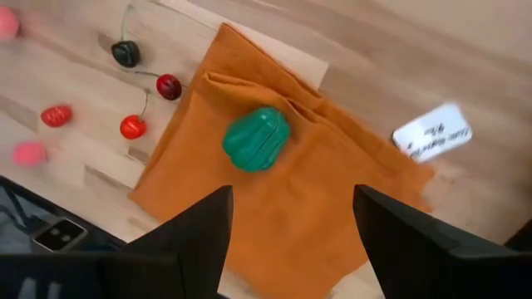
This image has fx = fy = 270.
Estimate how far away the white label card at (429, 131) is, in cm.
22.7
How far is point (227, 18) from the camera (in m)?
0.223
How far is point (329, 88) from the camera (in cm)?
22.3
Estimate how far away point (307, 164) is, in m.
0.247
